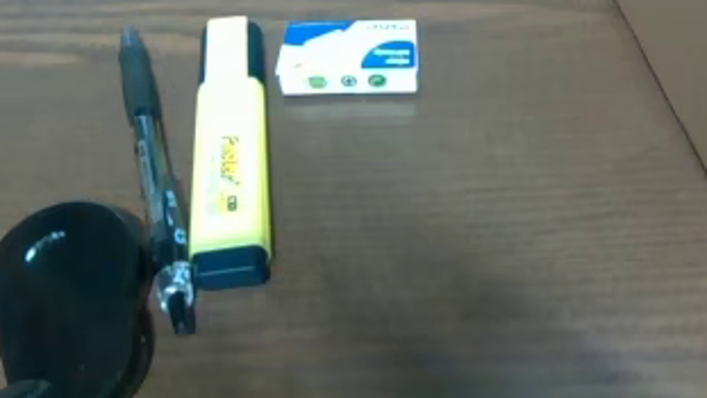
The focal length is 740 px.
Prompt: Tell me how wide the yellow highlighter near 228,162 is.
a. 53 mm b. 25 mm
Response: b

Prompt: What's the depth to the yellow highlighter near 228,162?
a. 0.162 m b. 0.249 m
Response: b

